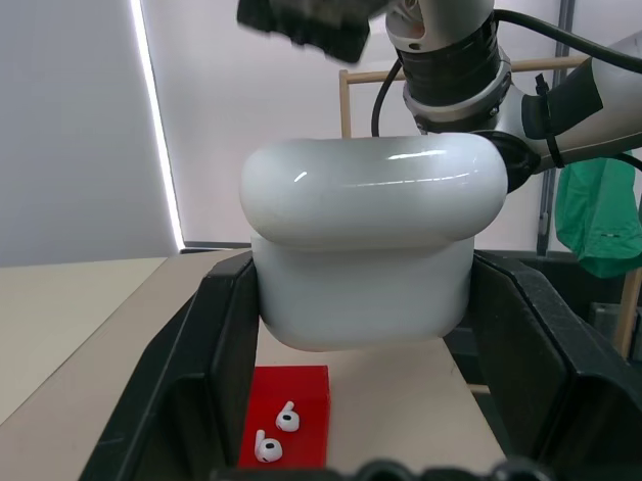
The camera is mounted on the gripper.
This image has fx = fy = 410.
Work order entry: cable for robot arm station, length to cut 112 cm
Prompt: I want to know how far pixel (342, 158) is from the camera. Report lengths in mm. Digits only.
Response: 76

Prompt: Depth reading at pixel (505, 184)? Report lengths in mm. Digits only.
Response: 78

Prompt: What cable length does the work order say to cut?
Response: 112 cm

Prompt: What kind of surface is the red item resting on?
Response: A plain beige tabletop

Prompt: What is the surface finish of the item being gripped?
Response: It is smooth and glossy, with bright light reflections on its upper part.

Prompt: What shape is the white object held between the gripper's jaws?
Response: A rounded rectangle

